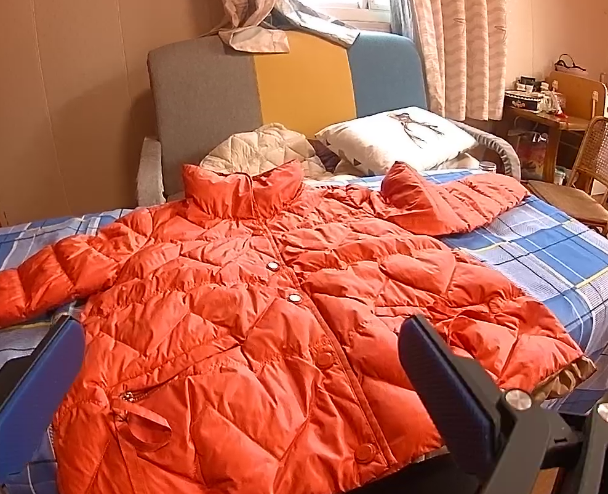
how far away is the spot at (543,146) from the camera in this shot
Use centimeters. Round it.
approximately 175 cm
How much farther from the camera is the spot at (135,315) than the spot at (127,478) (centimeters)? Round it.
approximately 15 cm
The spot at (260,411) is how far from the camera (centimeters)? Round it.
approximately 29 cm
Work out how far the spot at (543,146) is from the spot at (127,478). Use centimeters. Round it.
approximately 224 cm
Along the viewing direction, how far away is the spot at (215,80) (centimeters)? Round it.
approximately 125 cm
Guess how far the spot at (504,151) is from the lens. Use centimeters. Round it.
approximately 121 cm
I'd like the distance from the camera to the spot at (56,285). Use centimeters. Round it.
approximately 41 cm
